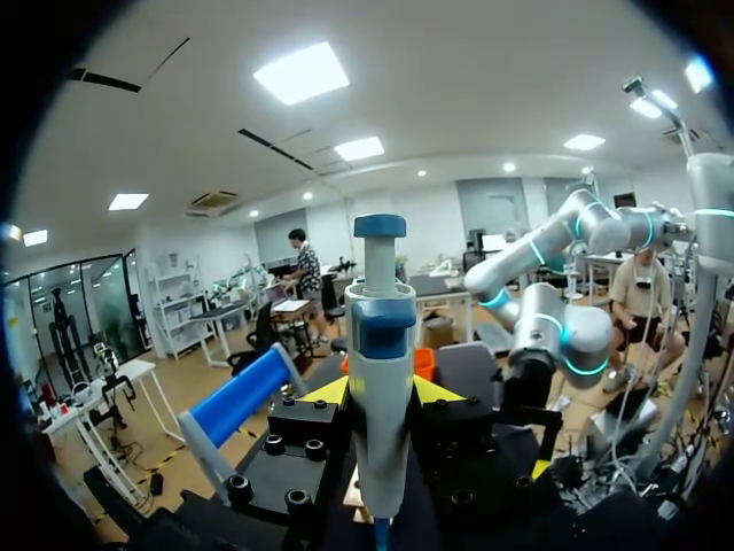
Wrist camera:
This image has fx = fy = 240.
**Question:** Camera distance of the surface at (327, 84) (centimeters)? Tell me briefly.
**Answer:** I'd say 140 centimetres.

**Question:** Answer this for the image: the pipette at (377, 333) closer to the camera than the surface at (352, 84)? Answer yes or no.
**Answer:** Yes.

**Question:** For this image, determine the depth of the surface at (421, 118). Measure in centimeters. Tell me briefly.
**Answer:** The surface at (421, 118) sits about 232 centimetres away.

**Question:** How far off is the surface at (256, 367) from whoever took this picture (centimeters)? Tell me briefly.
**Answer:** I'd say 40 centimetres.

